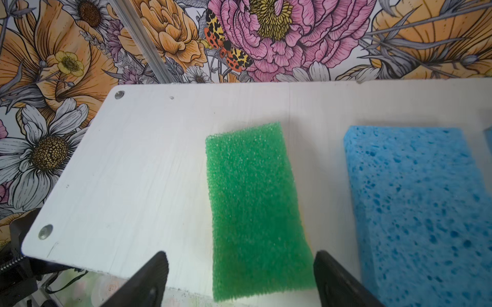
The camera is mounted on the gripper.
Query: If a line-scan sensor read this frame column by column starting from the right edge, which would it capture first, the blue sponge seen at (415, 207) or the green sponge seen at (255, 207)?
Result: the blue sponge
Query: Looking at this photo, which side of the blue sponge seen at (415, 207) holds the green sponge seen at (255, 207), left or right?
Result: left
